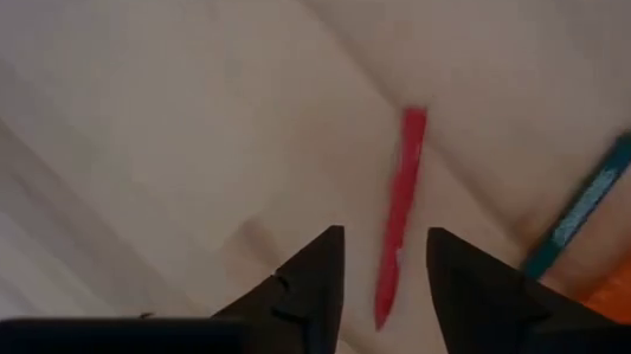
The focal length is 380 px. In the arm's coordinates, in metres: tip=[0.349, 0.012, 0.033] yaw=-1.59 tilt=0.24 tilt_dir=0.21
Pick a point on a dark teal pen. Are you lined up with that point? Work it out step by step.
Dark teal pen: pixel (625, 148)
Where the gripper would land: (390, 217)
Error right in the picture ≈ 0.092 m
Error up in the picture ≈ 0.027 m
Picture right, in the arm's axes = (cos(yaw), sin(yaw)) = (cos(-1.59), sin(-1.59)) = (-0.019, -1.000)
Picture up, in the arm's axes = (-sin(yaw), cos(yaw)) = (1.000, -0.019)
Move = error right × picture right + error up × picture up = 0.092 × (-0.019, -1.000) + 0.027 × (1.000, -0.019) = (0.025, -0.093) m
New position = tip + move = (0.349, 0.012) + (0.025, -0.093) = (0.374, -0.081) m
Distance to move = √(0.025² + (-0.093)²) = 0.096 m
Lined up (within 0.02 m)? 0.096 ≥ 0.02, so no
